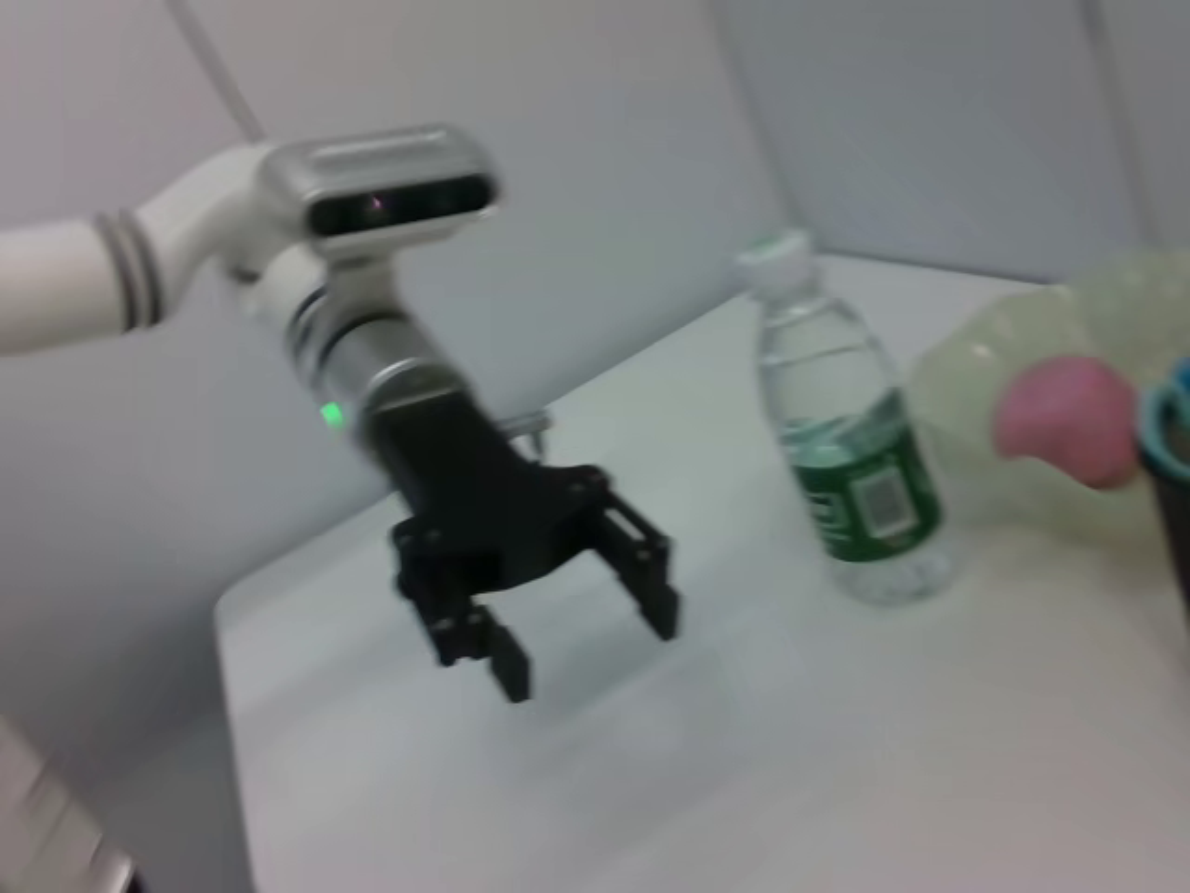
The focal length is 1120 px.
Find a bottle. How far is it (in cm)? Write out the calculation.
Location: (846, 456)
Endpoints: (768, 243), (915, 599)
Apparent span = √((915 - 768)² + (599 - 243)²) = 385 px
Physical span ≈ 17.9 cm
Depth = focal length · physical span / apparent span = 1120 · 17.9 / 385 = 52.1 cm
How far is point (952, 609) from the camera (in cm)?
50.6
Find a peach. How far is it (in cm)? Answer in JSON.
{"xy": [1070, 415], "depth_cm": 51.5}
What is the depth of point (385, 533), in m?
0.857
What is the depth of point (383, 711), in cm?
63.1
